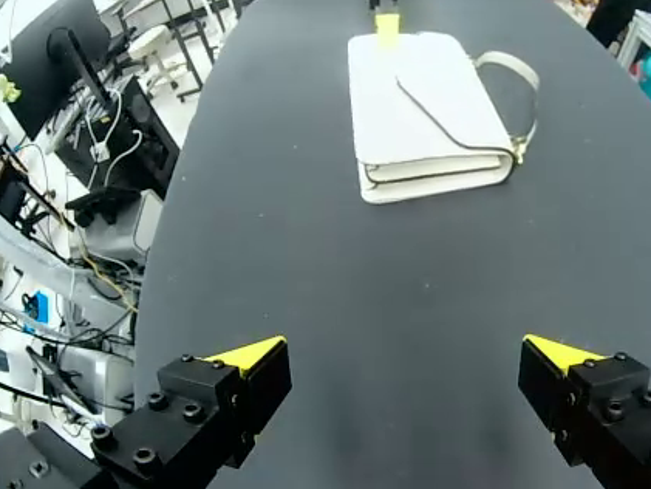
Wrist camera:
Relative to the camera, the surface at (608, 133) sits at a depth of 263 millimeters.
Looking through the camera, the surface at (507, 11) is about 429 millimeters away.
A straight line from the surface at (517, 429) to the surface at (608, 133) would be 346 millimeters long.
The estimated distance from the surface at (371, 362) to the surface at (576, 242) is 201 millimeters.
The surface at (490, 296) sits 223 millimeters from the camera.
The estimated depth of the surface at (517, 429) from the camera is 174 millimeters.
